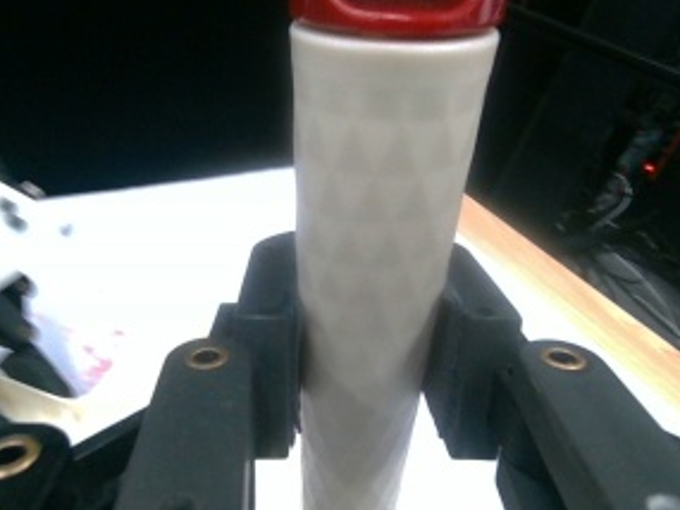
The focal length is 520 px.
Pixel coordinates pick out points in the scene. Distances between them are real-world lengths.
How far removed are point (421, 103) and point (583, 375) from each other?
41mm

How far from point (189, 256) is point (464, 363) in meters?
0.334

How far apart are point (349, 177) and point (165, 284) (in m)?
0.314

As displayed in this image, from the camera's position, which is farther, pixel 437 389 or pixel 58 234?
pixel 58 234

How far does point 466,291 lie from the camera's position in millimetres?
84

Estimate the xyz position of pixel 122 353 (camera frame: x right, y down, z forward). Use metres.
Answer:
(-0.129, 0.059, 0.301)

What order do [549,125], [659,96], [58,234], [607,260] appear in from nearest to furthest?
[58,234] → [549,125] → [659,96] → [607,260]

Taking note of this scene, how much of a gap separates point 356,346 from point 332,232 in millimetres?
20

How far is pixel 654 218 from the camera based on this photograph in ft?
5.949

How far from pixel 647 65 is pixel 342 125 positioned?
115.8 centimetres

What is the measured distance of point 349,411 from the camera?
0.090 metres

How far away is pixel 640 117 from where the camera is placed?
165.5cm

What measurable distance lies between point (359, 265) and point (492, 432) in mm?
34

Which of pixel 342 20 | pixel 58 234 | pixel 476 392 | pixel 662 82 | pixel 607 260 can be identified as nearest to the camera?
pixel 342 20

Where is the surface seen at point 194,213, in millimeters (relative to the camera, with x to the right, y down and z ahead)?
(-122, -35, 429)

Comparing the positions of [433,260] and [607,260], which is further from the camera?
[607,260]

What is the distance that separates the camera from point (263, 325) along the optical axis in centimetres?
7.6

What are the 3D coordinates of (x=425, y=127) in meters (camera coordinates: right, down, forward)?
(0.010, -0.016, 0.064)

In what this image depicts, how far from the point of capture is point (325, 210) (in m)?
0.072

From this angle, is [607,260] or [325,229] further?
[607,260]

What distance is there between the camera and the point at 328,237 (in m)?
0.074

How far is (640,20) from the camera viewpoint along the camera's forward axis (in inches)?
49.08

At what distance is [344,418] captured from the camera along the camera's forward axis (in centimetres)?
9.1
